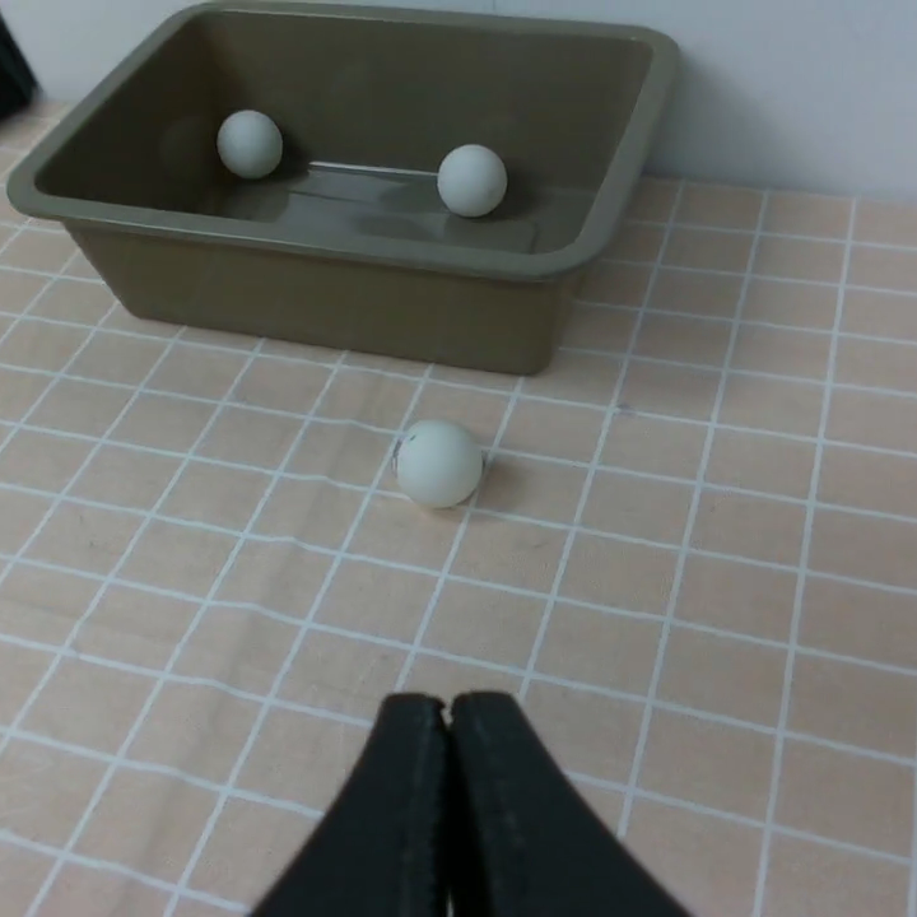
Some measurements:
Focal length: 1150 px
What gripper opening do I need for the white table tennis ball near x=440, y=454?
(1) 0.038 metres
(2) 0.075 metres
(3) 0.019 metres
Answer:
(1) 0.038 metres
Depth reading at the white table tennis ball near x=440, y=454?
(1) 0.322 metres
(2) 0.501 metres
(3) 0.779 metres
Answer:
(2) 0.501 metres
